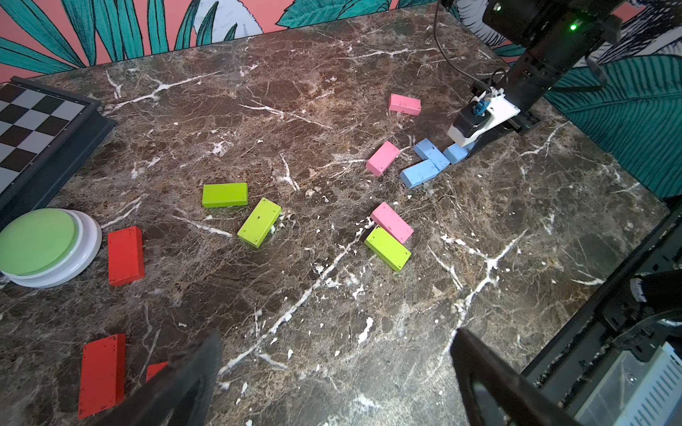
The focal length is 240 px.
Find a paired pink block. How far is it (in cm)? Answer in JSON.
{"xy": [384, 215], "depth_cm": 35.5}
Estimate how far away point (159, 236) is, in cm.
31.2
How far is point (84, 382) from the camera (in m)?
0.23
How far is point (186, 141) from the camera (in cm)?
37.9
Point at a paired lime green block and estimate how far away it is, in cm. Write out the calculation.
Pixel: (380, 241)
Opposite edges: (370, 233), (405, 263)
Apparent span = sqrt((405 - 370)^2 + (263 - 233)^2) = 46 px
Actual span: about 6.1 cm
Distance = focal length * actual span / apparent span = 240 * 6.1 / 46 = 31.8 cm
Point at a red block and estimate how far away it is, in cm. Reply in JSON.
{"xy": [103, 371], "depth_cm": 23.5}
